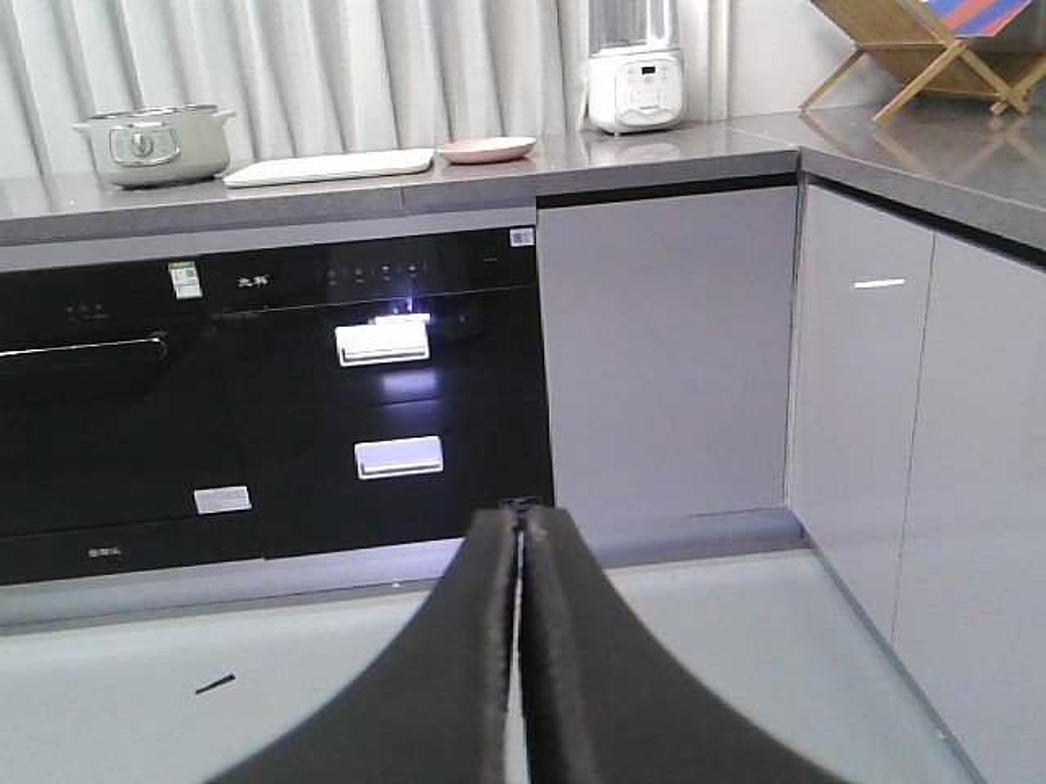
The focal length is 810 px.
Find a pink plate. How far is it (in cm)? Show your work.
Position in the image: (474, 151)
Opposite edges: (437, 150), (530, 150)
Span in the image = 530 − 437 = 93 px
Actual span ≈ 18.9 cm
Distance = focal length × actual span / span in the image = 810 × 18.9 / 93 = 164.6 cm
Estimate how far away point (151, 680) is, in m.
1.500
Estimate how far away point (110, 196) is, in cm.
149.2
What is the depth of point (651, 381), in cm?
155.2
